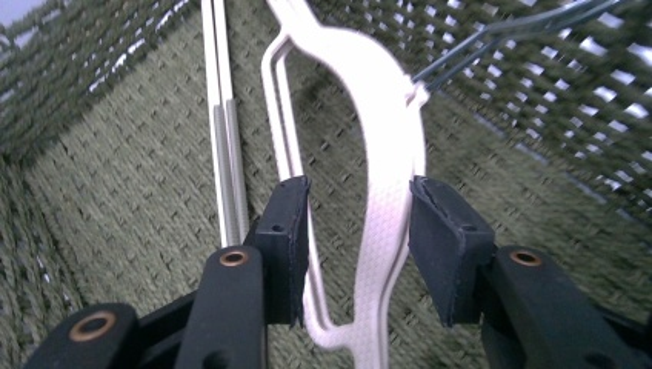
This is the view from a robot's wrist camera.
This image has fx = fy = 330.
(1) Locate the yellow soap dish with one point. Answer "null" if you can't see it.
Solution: null
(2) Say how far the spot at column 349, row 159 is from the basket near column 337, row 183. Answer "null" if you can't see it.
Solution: 1.7 cm
